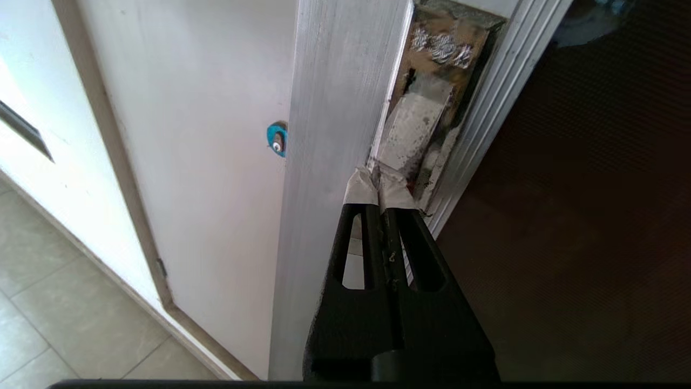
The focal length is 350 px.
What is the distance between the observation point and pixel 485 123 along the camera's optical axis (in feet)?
0.378

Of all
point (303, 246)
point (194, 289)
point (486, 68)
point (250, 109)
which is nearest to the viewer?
point (486, 68)

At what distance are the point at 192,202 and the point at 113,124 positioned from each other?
0.885 feet

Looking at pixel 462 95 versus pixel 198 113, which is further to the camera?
pixel 198 113

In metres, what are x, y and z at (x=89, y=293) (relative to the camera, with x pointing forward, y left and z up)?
(1.303, 0.967, -0.354)

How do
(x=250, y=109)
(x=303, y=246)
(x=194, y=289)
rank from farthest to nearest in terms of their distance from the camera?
(x=194, y=289), (x=250, y=109), (x=303, y=246)

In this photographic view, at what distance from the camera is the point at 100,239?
4.160 ft

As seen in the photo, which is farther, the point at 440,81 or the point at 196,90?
the point at 196,90

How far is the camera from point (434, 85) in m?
0.113

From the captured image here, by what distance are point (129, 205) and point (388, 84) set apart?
997 millimetres

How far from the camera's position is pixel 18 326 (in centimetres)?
121.2

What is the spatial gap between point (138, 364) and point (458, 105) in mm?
1413

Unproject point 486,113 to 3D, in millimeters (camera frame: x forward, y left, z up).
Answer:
(113, -45, 28)

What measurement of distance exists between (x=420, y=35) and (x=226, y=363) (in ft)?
3.901

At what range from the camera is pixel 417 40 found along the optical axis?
0.109 meters

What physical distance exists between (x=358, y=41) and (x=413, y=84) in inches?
1.07

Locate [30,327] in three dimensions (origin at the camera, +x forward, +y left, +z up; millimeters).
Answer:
(1213, 1105, -447)

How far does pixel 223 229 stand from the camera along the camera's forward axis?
717 mm

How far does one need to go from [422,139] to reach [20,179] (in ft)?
6.827

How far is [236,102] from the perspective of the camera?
0.504 m

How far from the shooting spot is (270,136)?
19.45 inches

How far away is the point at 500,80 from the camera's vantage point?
10.7 cm
